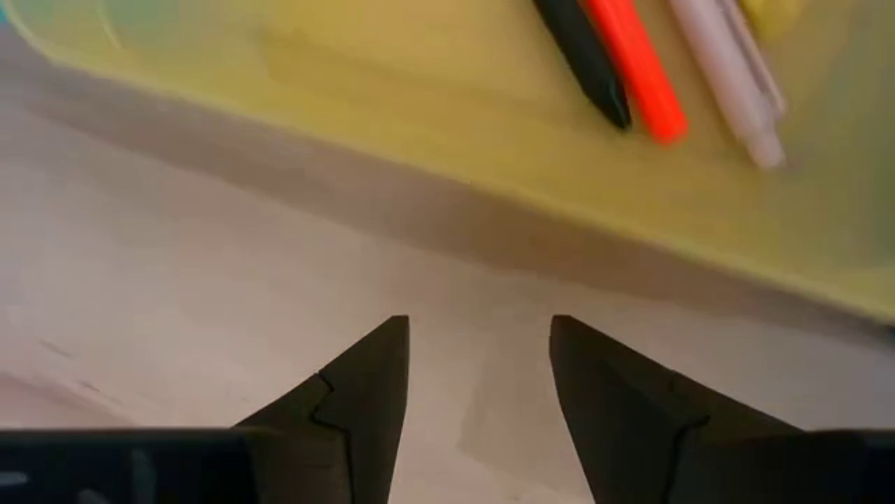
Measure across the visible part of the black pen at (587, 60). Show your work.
True size ≈ 1.0 cm
Edges: (572, 69), (606, 50)
Size in pixels = √((606 - 572)² + (69 - 50)²) = 39 px
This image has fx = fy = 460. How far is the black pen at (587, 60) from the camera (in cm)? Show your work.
Distance = focal length × true size / size in pixels = 460 × 1.0 / 39 = 11.8 cm
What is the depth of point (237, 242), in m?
0.168
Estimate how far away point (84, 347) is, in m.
0.191
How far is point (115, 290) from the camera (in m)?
0.183
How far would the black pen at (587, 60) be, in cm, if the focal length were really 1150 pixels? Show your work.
Distance = focal length × true size / size in pixels = 1150 × 1.0 / 39 = 29.5 cm
